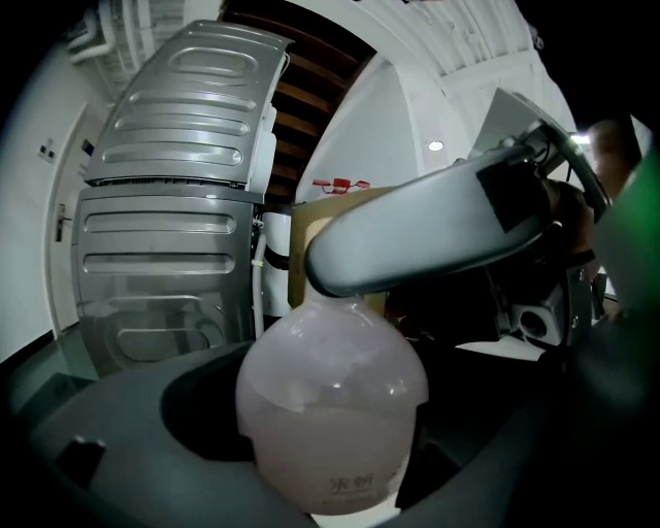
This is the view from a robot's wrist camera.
What's the distance from my viewpoint to pixel (300, 195), in centimeters? A rough figure will do. Leave out the unit.
201
Pixel (239, 178) is how far from the camera, in centimeters? A rough figure will do. Leave out the unit.
32
distance from pixel (300, 195) to pixel (239, 333), in centimeters? A rough figure will do. Leave out the unit.
201
Relative to the camera, is pixel (239, 333) nearer than pixel (273, 221)? (yes/no)
yes
